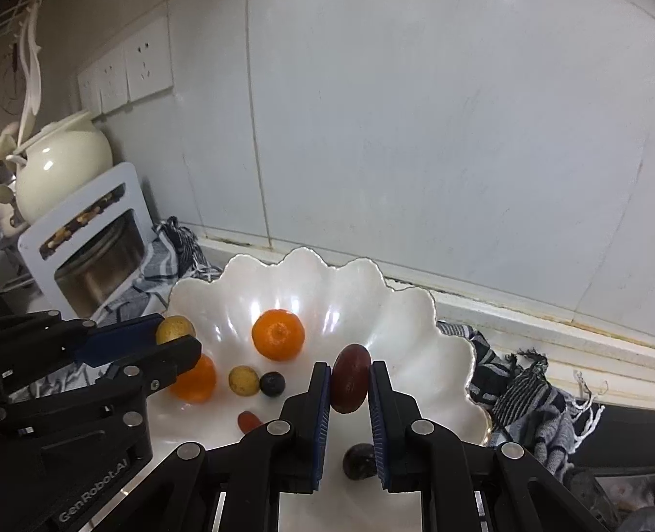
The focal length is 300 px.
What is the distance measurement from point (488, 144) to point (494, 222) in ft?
0.22

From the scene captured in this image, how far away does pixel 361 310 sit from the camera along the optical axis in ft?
0.89

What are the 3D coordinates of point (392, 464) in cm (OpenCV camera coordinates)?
(1.6, 5.1, 6.3)

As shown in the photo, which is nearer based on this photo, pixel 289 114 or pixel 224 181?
pixel 289 114

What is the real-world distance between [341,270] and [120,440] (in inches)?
9.31

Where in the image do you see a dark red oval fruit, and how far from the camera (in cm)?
(350, 378), 11.4 cm

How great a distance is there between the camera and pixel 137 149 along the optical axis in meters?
0.33

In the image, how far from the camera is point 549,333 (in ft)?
0.76

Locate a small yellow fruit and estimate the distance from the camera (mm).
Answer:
(243,379), 226 mm

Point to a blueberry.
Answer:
(272,383)

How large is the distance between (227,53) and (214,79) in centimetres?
3.1

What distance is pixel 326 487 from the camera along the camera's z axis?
6.73 inches

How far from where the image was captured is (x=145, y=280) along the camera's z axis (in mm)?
331

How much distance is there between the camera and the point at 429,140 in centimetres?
20.2

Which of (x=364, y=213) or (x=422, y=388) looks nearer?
(x=422, y=388)

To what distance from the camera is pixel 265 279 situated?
283mm

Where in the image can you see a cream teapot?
(61, 164)

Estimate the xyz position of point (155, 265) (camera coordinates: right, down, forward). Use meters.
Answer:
(-0.217, -0.005, 0.332)

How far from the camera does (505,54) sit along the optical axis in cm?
13.7

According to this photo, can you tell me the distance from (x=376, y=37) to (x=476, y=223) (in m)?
0.17

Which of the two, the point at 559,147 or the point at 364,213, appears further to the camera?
the point at 364,213

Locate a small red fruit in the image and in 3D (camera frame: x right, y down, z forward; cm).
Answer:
[248, 421], at (-6.3, 11.9, 20.3)
